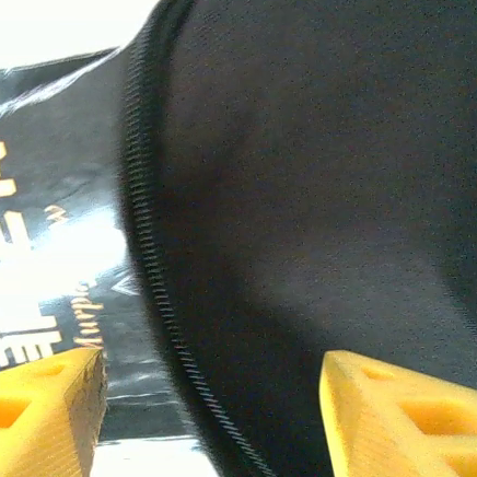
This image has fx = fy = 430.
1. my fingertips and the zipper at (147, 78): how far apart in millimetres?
76 millimetres.
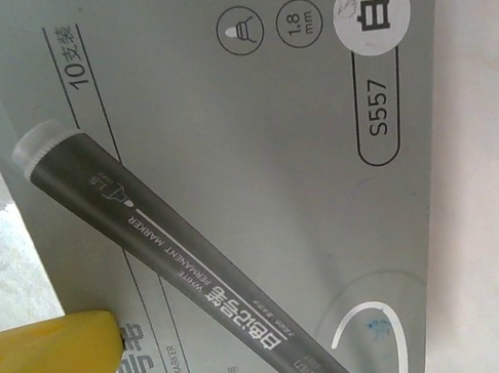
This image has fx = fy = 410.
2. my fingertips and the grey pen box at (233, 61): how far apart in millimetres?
60 millimetres.
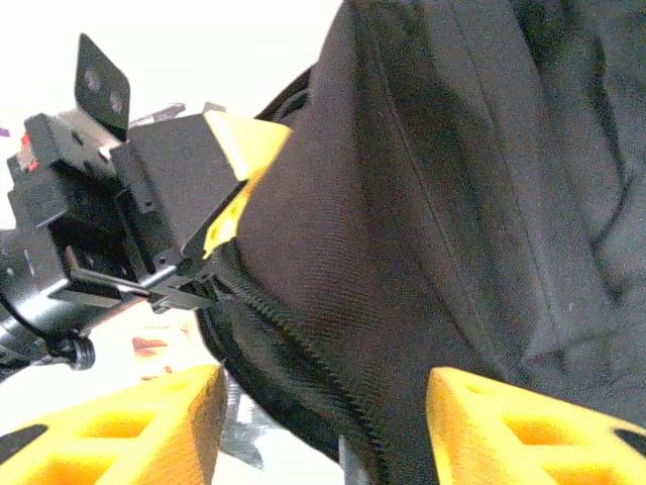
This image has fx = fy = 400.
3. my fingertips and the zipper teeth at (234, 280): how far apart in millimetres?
43 millimetres.
